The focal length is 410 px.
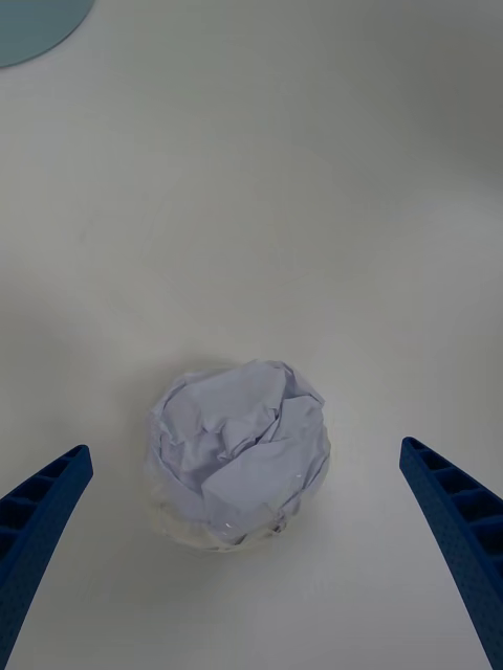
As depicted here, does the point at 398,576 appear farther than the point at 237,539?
Yes

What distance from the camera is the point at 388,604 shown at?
186 millimetres

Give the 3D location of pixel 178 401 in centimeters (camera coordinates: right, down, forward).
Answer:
(-2.4, 2.2, 13.9)

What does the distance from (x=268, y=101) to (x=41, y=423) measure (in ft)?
0.712

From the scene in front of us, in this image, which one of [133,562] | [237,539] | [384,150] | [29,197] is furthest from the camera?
[384,150]

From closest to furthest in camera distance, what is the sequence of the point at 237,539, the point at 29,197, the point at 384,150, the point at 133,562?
the point at 237,539
the point at 133,562
the point at 29,197
the point at 384,150

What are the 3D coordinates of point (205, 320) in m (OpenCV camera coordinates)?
(-0.022, -0.008, 0.209)

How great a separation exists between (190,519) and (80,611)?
0.091 meters

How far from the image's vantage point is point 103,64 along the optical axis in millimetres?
237

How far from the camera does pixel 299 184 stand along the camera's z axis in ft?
0.761

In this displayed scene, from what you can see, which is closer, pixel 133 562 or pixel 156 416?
pixel 156 416

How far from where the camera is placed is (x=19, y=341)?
0.649 ft

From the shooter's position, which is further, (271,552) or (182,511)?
(271,552)

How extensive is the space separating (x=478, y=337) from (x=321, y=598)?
0.499 ft

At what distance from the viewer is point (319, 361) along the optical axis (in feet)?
0.683

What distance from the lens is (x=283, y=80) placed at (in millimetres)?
248

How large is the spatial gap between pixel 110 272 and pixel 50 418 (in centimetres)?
7.7

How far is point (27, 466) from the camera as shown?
186 mm

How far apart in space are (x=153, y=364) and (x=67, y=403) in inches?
1.72

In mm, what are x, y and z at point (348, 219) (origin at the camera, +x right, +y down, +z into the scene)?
(55, -66, 229)

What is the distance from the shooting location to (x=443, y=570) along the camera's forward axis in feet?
0.629

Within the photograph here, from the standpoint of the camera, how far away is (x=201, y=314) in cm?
21.0

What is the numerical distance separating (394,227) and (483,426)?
116 mm
